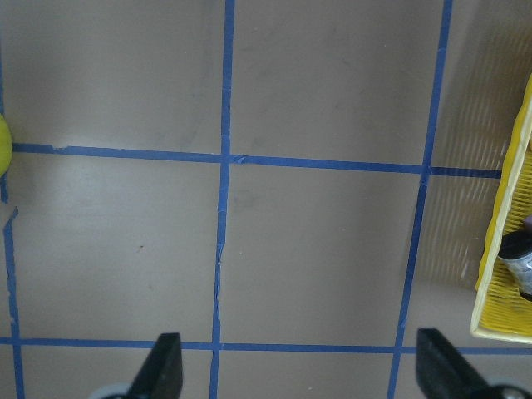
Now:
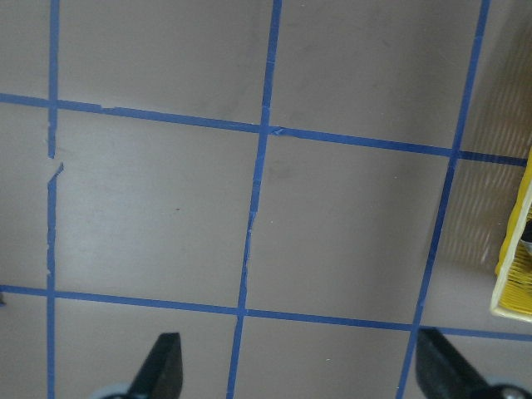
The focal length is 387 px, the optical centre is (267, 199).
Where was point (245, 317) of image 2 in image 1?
[221, 352]
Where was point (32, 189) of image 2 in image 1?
out of view
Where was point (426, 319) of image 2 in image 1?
[408, 340]
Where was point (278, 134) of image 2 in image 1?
[240, 162]
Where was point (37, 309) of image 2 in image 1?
[4, 357]
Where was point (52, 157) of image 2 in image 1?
[6, 202]
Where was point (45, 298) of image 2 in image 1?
[11, 345]
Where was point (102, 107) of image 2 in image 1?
[54, 147]
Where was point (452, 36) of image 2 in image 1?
[414, 51]
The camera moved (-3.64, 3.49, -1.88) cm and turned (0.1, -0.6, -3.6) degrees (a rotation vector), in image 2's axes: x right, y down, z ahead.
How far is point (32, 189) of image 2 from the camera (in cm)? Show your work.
Match in image 1: out of view, so can't triangulate
Depth by eye: about 46.7 cm
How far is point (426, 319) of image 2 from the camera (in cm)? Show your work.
Match in image 1: (408, 340)
Lens distortion: small
Corrected for the turn = (408, 340) rotated by (-0.1, 0.6, 3.6) degrees = (403, 350)
Shift in y = 350 - 319 = 31 px
Pixels from centre = 350 - 199 = 151 px
Depth = (focal length * move down - pixels from centre * move ahead) / shift = (387 * 3.49 - 151 * (-1.88)) / 31 = (1350.63 - (-283.88)) / 31 = 1634.51 / 31 = 52.7 cm
